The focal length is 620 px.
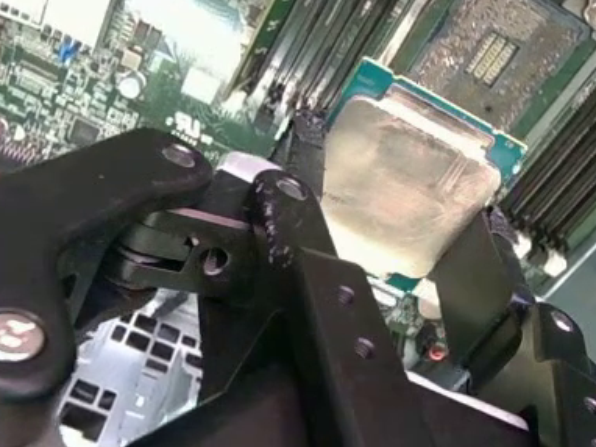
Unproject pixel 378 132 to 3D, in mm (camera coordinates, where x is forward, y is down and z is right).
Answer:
(138, -20, 18)

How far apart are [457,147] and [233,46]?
0.442 feet

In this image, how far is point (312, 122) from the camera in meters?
0.143

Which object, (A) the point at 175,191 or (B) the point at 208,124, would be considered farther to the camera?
(B) the point at 208,124

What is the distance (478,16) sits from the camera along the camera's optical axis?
0.228 metres

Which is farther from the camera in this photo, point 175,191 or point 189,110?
point 189,110

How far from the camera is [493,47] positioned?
9.18 inches

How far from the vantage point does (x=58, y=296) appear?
70 millimetres

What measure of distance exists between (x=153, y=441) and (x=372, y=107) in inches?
3.56

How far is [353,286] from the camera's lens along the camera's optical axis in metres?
0.089

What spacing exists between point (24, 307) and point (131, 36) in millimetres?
203

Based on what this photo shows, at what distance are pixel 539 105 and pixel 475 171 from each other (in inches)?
4.89

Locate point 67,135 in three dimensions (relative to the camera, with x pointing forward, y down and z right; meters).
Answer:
(0.276, -0.038, -0.098)

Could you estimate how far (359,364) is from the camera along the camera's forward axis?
0.074 metres

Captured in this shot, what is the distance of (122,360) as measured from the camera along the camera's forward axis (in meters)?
0.310

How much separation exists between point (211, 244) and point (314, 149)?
0.039 metres

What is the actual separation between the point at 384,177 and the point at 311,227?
1.78 inches

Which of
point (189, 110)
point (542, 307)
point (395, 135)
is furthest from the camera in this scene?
point (189, 110)

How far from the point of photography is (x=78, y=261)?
8.5 centimetres

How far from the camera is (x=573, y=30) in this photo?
22.6cm

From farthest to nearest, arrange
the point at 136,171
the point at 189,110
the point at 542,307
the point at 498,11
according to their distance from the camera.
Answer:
the point at 189,110 → the point at 498,11 → the point at 542,307 → the point at 136,171

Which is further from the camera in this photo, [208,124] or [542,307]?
[208,124]

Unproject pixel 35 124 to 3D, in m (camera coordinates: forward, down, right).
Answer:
(0.274, -0.042, -0.111)
